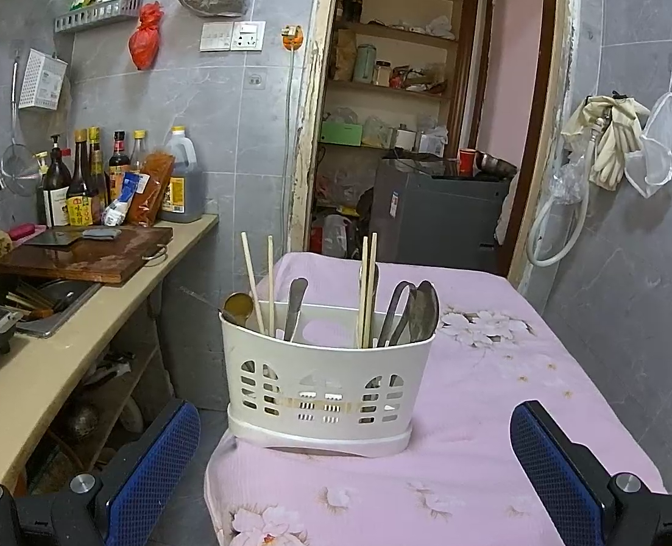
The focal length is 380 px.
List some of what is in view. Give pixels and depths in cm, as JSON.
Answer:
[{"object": "caddy", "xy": [328, 390], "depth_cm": 30.4}, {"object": "brass spoon", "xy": [237, 308], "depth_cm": 32.4}, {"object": "knife handle", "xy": [295, 308], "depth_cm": 35.0}]

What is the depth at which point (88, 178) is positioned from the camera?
78.9 cm

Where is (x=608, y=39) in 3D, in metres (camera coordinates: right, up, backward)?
(0.804, 0.729, -0.740)

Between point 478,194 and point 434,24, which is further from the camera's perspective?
point 434,24

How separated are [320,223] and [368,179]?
0.467m

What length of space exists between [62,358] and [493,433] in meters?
0.544

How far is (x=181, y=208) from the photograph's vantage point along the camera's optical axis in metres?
0.908

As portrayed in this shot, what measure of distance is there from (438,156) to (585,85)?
108.1 centimetres

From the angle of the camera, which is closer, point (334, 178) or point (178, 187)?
point (178, 187)

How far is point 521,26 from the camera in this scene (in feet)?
4.362

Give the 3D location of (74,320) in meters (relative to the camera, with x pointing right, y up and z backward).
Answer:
(-0.403, -0.065, -0.471)

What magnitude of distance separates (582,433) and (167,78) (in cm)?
117.5

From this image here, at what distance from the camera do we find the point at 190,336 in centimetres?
116.3

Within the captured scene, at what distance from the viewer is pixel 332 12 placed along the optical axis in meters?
0.837

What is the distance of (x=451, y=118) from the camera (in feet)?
6.671

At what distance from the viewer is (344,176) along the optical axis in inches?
86.09

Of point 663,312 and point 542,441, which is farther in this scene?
point 663,312

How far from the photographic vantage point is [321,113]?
0.995 meters
